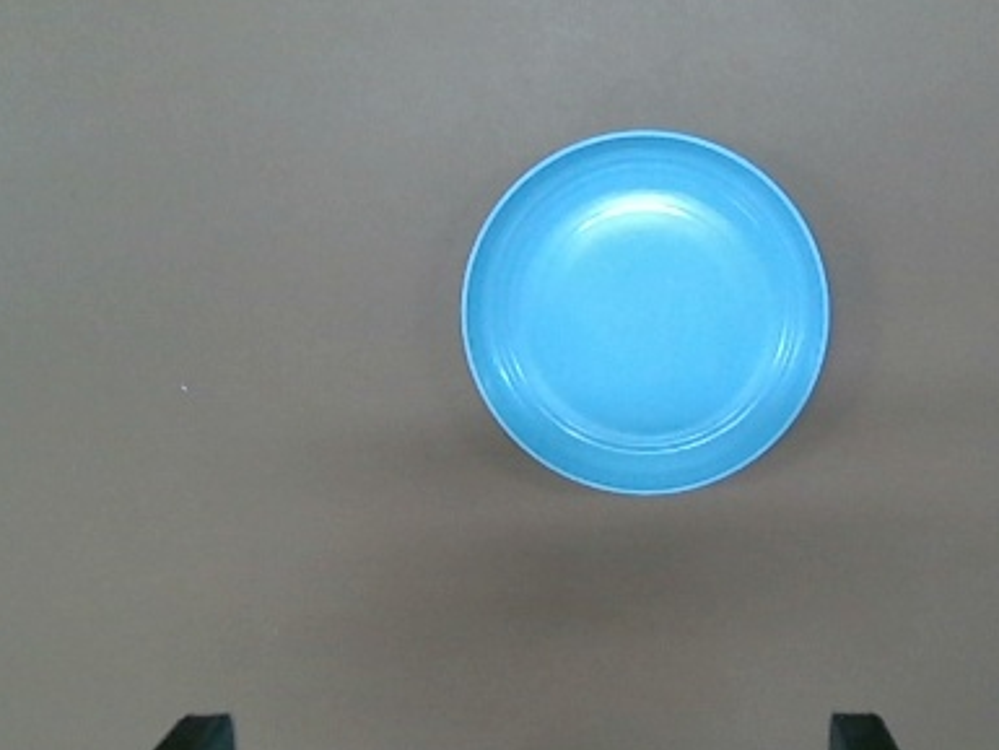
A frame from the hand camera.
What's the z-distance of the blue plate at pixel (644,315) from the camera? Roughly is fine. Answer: Roughly 0.56 m.
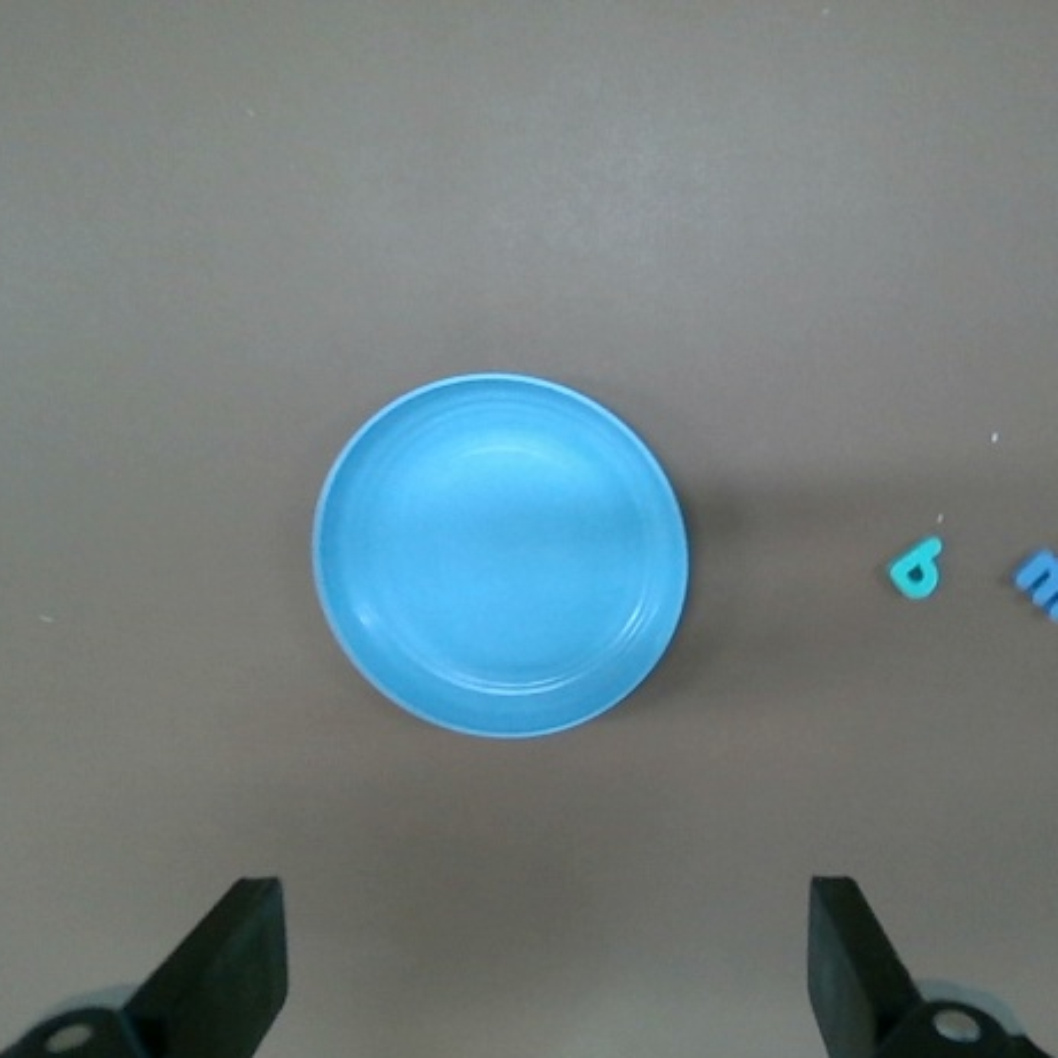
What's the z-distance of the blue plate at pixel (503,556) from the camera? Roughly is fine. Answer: Roughly 0.49 m.
